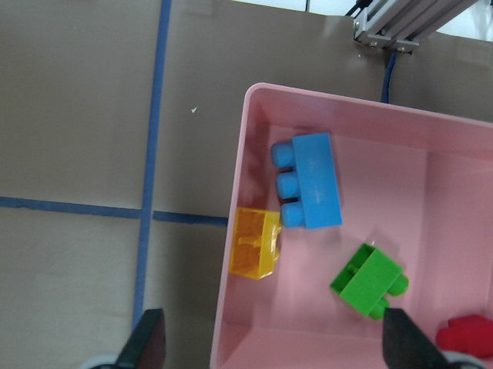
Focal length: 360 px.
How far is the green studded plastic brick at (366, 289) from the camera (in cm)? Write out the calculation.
Actual span ≈ 6.1 cm
Edges: (352, 306), (391, 259)
Span in the image = sqrt((391 - 352)^2 + (306 - 259)^2) = 61 px
Distance from the camera = focal length * actual span / span in the image = 360 * 6.1 / 61 = 36.0 cm
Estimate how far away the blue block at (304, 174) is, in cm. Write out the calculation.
Actual span ≈ 9.2 cm
Edges: (298, 136), (313, 227)
Span in the image = sqrt((313 - 298)^2 + (227 - 136)^2) = 92 px
Distance from the camera = focal length * actual span / span in the image = 360 * 9.2 / 92 = 36.0 cm
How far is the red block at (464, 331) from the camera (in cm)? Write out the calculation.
Actual span ≈ 3.8 cm
Edges: (464, 317), (464, 352)
Span in the image = 352 - 317 = 35 px
Distance from the camera = focal length * actual span / span in the image = 360 * 3.8 / 35 = 39.1 cm
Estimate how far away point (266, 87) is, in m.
0.278
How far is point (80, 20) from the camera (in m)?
0.366
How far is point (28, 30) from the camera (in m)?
0.361
